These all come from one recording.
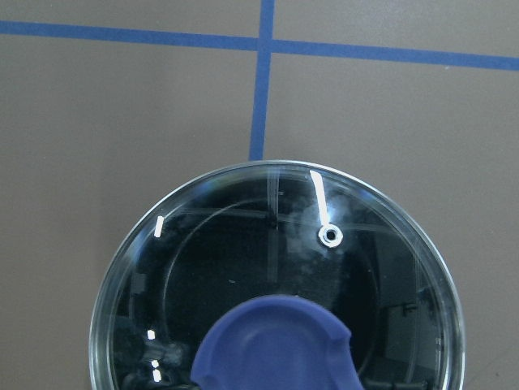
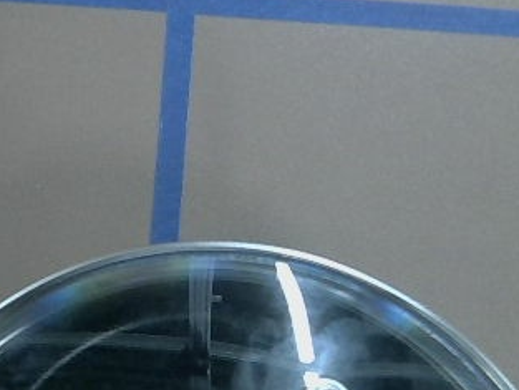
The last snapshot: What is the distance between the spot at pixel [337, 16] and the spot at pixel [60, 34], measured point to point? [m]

0.100

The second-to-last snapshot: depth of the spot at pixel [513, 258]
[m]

0.269

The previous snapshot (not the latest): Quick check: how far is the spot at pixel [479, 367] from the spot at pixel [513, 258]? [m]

0.081

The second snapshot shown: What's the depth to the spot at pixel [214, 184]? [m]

0.276

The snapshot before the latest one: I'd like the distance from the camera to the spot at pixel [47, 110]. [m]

0.278

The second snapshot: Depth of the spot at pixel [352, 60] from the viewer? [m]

0.289

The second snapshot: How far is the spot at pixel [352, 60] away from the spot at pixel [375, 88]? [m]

0.013

